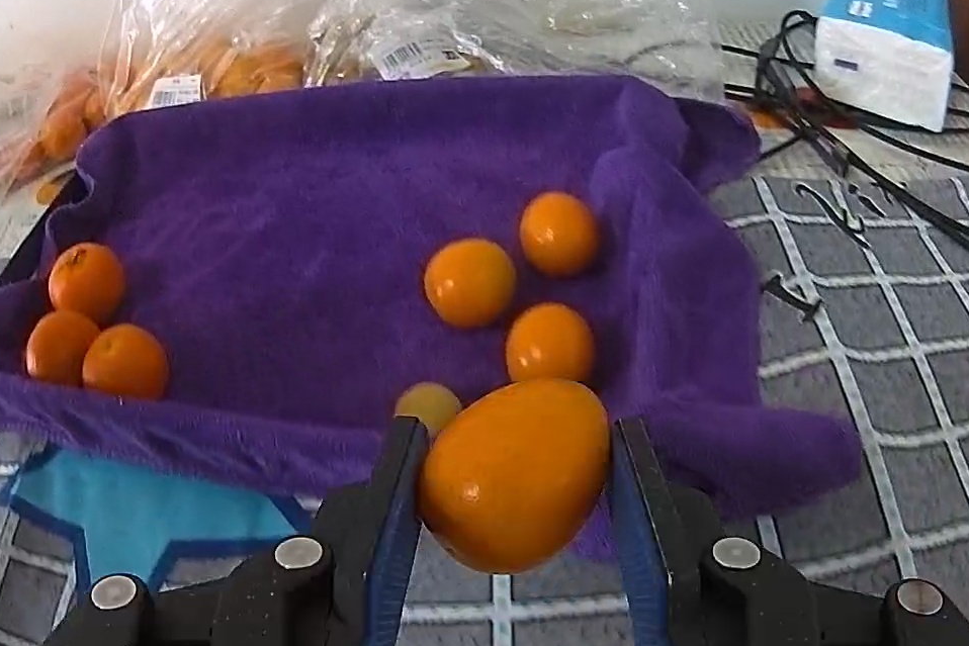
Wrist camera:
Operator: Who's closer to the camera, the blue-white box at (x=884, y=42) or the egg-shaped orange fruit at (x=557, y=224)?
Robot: egg-shaped orange fruit
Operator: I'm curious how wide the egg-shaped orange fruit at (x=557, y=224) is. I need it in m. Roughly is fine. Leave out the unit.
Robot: 0.03
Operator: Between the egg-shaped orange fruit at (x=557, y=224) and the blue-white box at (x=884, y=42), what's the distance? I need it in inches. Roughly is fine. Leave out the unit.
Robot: 9
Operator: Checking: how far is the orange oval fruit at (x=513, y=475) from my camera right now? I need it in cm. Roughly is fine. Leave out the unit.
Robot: 10
